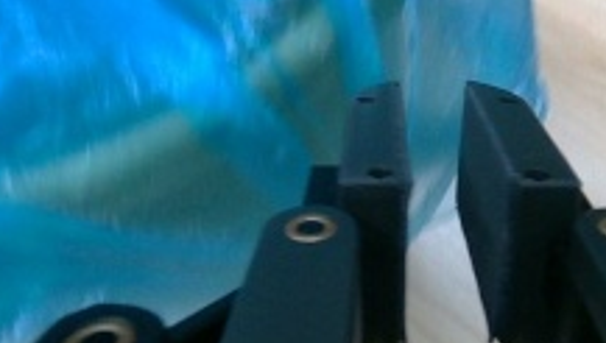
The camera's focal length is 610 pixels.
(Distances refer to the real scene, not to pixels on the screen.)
Judging from the image, how far is pixel (537,171) from pixel (263,310)?
3.9 centimeters
Tell me the distance from the viewpoint to pixel (562,177).
7.3 centimeters
Find the distance between pixel (551,110) and the camera.
30.9 centimeters
Which one is less deep in the scene, pixel (557,238) or pixel (571,79)?
Pixel (557,238)
Checking: how far is pixel (520,310) from my camera right now?
7.9 centimeters
